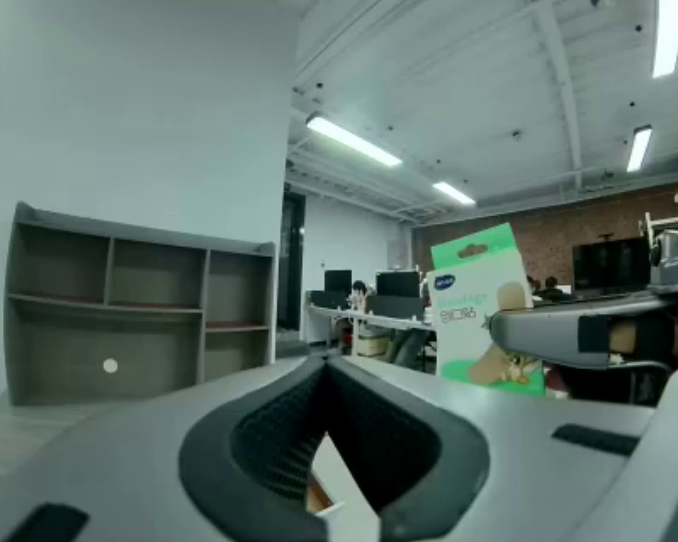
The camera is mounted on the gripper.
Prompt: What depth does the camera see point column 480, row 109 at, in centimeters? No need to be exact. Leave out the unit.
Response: 218

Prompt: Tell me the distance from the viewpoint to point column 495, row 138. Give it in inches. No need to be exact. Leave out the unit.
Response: 105

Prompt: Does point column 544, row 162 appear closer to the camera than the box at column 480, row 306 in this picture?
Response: no

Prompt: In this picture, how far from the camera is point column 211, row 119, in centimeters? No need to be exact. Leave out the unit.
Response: 89

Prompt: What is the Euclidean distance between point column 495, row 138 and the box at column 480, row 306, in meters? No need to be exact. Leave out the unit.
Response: 3.51

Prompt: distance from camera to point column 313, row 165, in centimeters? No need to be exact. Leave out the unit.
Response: 323

